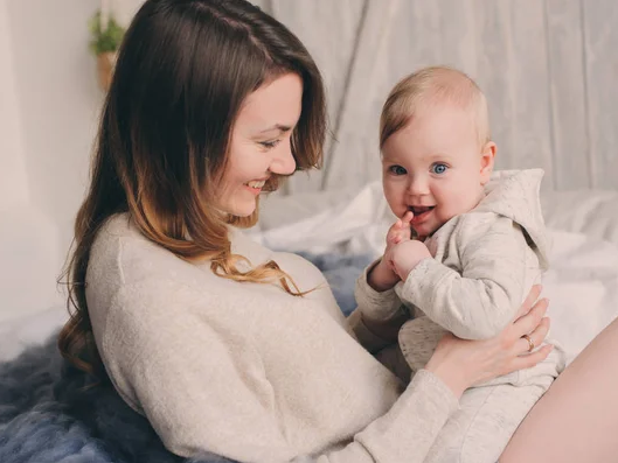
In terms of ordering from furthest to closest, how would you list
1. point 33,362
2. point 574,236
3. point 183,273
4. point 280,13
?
point 280,13 > point 574,236 > point 33,362 > point 183,273

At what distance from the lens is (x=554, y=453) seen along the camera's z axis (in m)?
1.25

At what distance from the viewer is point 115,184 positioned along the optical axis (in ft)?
4.43

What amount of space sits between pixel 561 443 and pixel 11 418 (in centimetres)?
91

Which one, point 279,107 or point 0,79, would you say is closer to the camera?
point 279,107

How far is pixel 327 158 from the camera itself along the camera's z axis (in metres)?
3.51

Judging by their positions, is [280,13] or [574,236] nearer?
[574,236]

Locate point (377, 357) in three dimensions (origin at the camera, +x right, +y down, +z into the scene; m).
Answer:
(0.13, 0.23, 1.56)

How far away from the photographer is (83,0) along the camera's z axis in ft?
12.8

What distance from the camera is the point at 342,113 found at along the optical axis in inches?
134

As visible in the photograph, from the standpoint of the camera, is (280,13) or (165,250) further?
(280,13)

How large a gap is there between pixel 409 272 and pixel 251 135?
0.32 metres

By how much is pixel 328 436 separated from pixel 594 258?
111cm

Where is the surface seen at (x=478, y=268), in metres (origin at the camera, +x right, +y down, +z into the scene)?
(0.25, 0.05, 1.22)

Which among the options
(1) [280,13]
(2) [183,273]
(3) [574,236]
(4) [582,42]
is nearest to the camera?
(2) [183,273]

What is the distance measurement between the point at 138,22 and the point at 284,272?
0.47m

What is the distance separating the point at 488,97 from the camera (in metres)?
3.10

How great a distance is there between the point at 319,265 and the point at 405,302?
77 centimetres

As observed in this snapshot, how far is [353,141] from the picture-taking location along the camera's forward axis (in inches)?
135

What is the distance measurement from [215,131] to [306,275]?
0.40 metres

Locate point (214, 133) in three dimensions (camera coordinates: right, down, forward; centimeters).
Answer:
(-14, -14, 123)

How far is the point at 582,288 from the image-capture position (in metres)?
1.98

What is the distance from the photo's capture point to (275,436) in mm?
1193
